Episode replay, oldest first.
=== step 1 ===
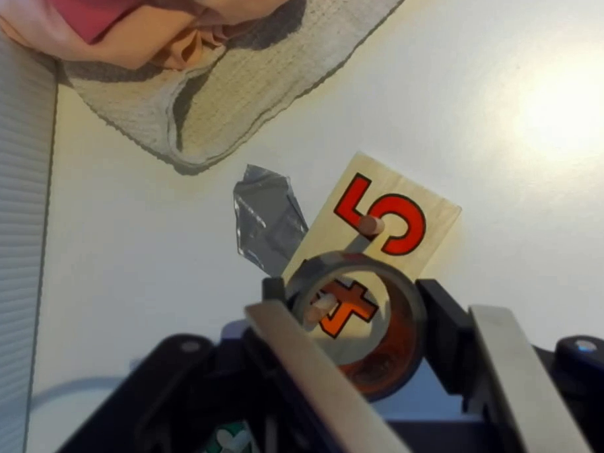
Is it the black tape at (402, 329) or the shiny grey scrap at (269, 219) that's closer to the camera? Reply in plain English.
Of the black tape at (402, 329) and the shiny grey scrap at (269, 219), the one in front from the camera's view is the black tape.
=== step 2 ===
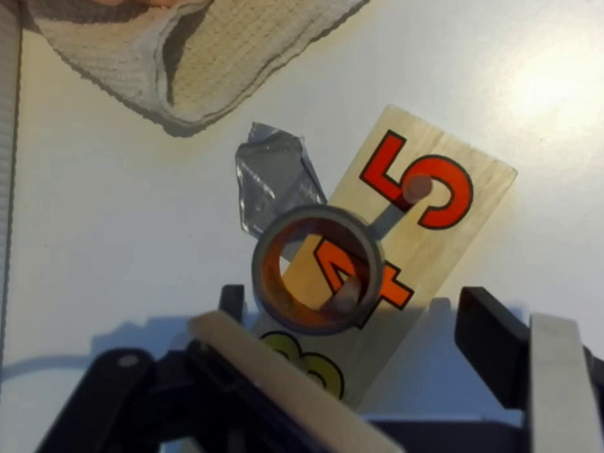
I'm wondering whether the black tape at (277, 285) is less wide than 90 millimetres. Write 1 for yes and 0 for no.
1
